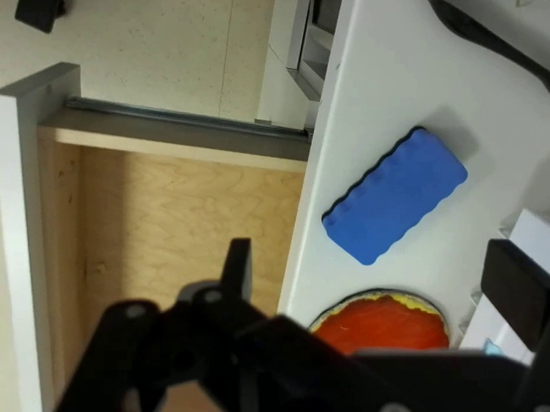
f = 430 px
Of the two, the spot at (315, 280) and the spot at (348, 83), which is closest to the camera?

The spot at (348, 83)

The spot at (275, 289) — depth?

55.9 cm

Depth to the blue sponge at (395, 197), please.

30.9 cm

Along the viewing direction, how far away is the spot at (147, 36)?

104.1 cm

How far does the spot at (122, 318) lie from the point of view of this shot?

10.4 cm

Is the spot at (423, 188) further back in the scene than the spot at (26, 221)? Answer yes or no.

No

